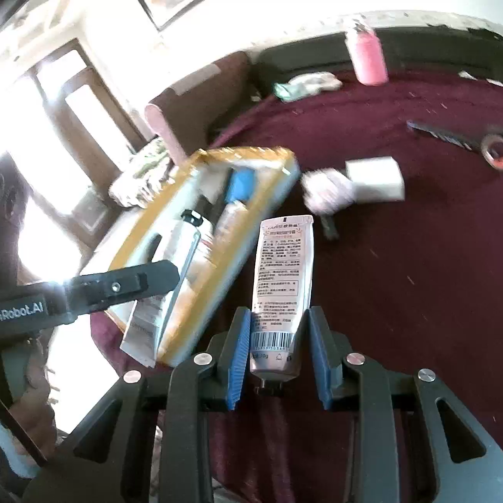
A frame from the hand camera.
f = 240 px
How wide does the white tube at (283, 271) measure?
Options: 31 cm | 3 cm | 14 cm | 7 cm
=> 3 cm
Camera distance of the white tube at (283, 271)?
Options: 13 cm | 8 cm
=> 13 cm
